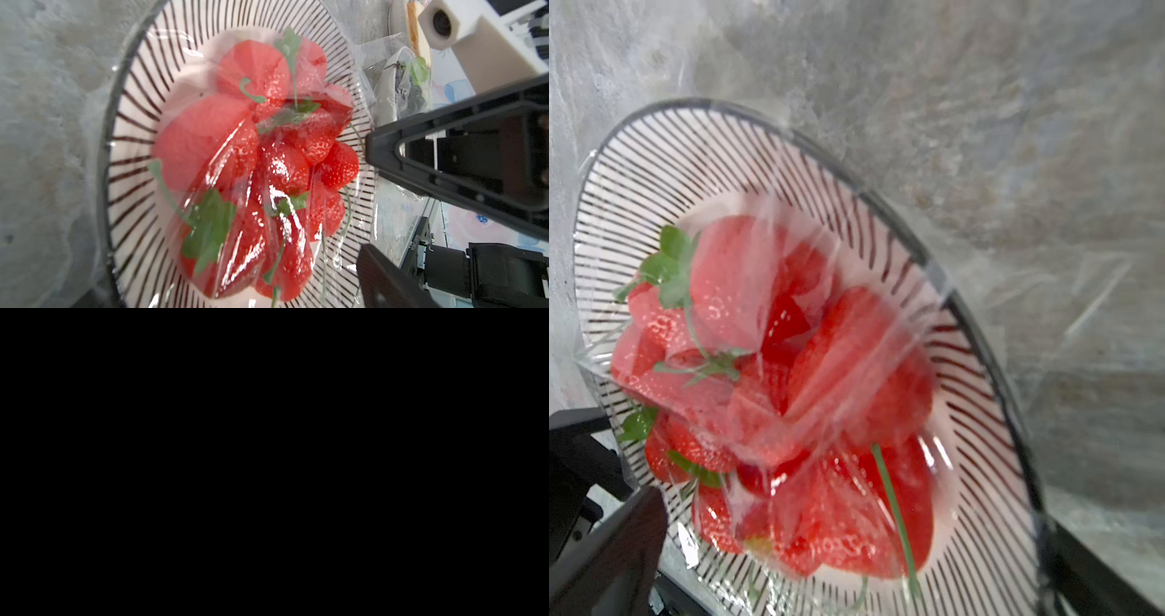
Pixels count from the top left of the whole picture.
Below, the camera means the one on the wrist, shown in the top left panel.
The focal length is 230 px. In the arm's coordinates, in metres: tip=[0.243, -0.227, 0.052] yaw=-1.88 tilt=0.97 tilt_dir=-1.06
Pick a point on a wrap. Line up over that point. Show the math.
Wrap: pixel (242, 233)
Going straight down, the gripper lands at: (257, 252)
Gap right in the picture ≈ -0.008 m
Gap up in the picture ≈ 0.008 m
Picture right, in the arm's axes = (cos(yaw), sin(yaw)) = (cos(-1.88), sin(-1.88)) = (-0.304, -0.953)
Picture up, in the arm's axes = (-sin(yaw), cos(yaw)) = (0.953, -0.304)
Move = gap right × picture right + gap up × picture up = -0.008 × (-0.304, -0.953) + 0.008 × (0.953, -0.304) = (0.010, 0.005) m
Target = tip + move = (0.243, -0.227) + (0.010, 0.005) = (0.253, -0.222) m
Distance to move = √(0.010² + 0.005²) = 0.011 m
Lined up to begin with (within 0.02 m)? 0.011 < 0.02, so yes
